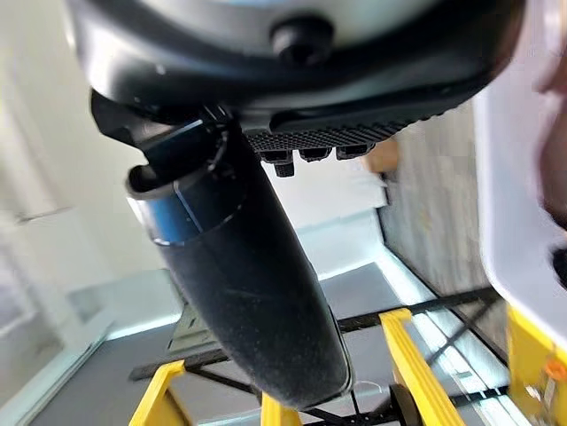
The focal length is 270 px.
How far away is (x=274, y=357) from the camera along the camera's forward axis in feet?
0.222

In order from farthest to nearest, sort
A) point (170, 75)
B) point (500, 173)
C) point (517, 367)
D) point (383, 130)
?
point (517, 367) > point (500, 173) > point (383, 130) > point (170, 75)

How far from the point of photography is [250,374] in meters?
0.070

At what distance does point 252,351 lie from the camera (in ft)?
0.217

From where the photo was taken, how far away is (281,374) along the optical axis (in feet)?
0.229

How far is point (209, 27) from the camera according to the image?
4.0cm

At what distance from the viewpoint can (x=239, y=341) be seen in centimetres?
6.5

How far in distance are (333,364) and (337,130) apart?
0.067 m

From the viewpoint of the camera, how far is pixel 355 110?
0.055 meters

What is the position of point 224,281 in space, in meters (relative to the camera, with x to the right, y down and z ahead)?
(-0.013, 0.014, 0.060)

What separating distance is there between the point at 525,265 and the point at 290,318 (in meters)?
0.502

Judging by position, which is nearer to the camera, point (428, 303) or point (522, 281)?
point (522, 281)

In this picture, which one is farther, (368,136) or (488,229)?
(488,229)

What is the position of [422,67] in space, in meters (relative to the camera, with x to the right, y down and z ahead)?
(0.024, -0.027, 0.046)

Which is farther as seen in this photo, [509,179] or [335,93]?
[509,179]

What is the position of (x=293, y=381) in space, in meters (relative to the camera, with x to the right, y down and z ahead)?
(0.003, 0.043, 0.072)

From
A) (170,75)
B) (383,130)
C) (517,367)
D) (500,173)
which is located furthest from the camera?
(517,367)

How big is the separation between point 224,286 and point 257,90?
0.137ft

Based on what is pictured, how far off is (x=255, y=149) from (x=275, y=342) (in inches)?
2.33

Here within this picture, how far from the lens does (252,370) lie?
2.71 inches

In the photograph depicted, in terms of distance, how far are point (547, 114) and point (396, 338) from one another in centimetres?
65.2

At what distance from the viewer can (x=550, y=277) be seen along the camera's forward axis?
15.10 inches
